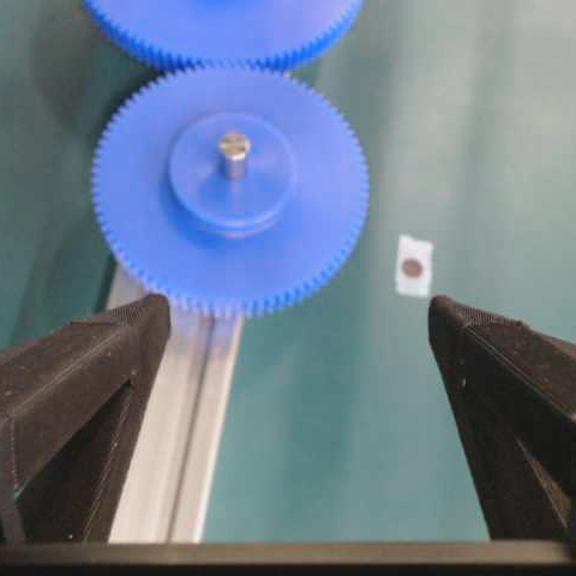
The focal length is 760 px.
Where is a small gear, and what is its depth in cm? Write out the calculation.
Location: (275, 35)
Edge pixels: (107, 35), (343, 35)
Apparent size = 343 - 107 = 236 px
Actual size: about 11.9 cm
Distance = focal length * actual size / apparent size = 760 * 11.9 / 236 = 38.3 cm
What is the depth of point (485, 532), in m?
0.354
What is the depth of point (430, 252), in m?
0.404
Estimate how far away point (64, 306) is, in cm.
36.7
